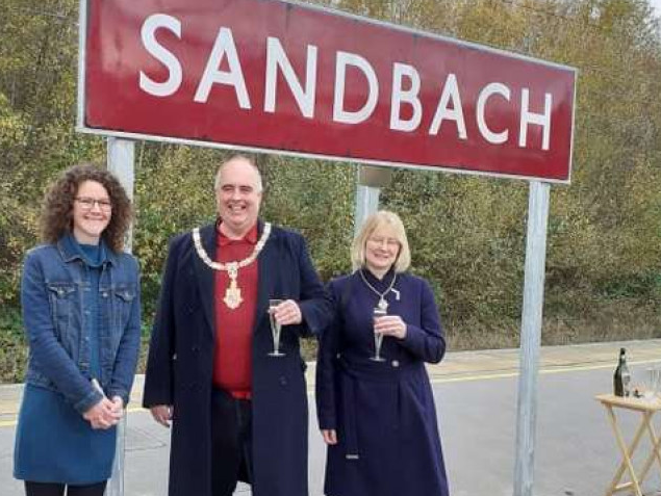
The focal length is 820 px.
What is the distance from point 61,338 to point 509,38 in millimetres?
17425

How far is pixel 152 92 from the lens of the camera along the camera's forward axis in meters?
3.02

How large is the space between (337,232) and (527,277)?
8.27m

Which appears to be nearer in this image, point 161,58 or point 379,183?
point 161,58

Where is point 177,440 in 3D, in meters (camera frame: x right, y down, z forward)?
(-0.56, 0.71, 2.98)

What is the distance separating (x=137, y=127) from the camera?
2.99 meters

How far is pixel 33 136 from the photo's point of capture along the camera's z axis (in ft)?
34.8

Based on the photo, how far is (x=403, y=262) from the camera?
3.39m

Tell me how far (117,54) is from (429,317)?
1.60 metres

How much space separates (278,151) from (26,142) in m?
7.92

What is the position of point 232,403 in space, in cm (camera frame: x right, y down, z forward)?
(-36, 57, 296)

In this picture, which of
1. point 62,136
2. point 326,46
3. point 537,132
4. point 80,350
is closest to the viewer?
point 80,350

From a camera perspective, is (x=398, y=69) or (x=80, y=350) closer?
(x=80, y=350)

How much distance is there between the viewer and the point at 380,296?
3.34 metres

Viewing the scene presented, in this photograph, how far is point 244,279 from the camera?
9.74 feet

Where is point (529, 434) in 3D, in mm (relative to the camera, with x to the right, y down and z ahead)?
(1143, 1074, 4753)

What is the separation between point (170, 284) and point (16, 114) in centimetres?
834

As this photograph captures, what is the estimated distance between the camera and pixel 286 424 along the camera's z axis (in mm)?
2954

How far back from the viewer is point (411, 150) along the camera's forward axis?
3.97m

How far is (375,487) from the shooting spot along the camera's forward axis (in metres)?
3.29

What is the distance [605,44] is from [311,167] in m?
11.1

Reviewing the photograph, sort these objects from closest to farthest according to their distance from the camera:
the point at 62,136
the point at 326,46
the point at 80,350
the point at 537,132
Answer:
the point at 80,350 < the point at 326,46 < the point at 537,132 < the point at 62,136

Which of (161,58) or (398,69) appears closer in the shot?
(161,58)
